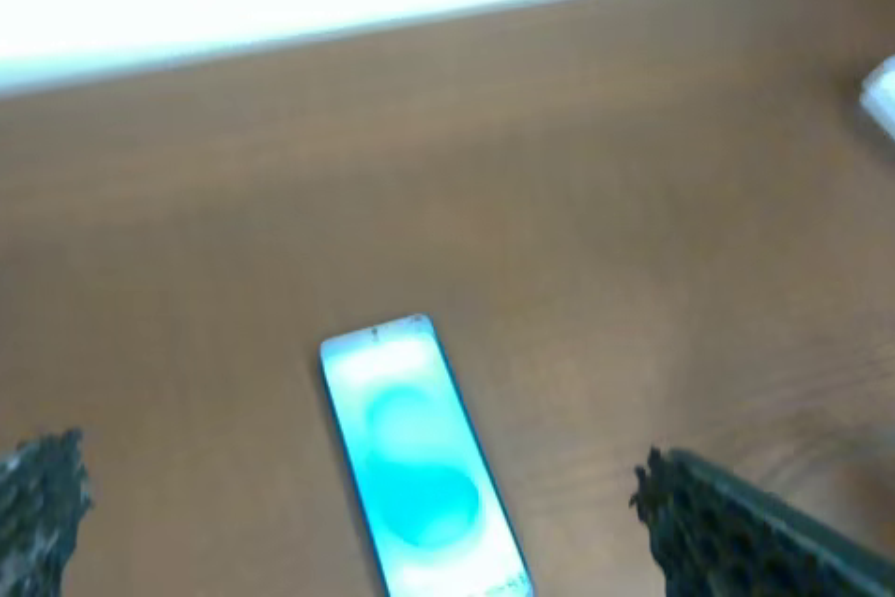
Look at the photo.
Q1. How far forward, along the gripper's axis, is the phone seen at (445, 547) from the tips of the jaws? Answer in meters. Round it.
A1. 0.16

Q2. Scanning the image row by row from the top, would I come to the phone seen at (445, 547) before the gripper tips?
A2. no

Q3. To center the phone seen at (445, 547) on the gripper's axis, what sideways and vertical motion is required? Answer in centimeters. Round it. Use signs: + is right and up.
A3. (+4, -21)

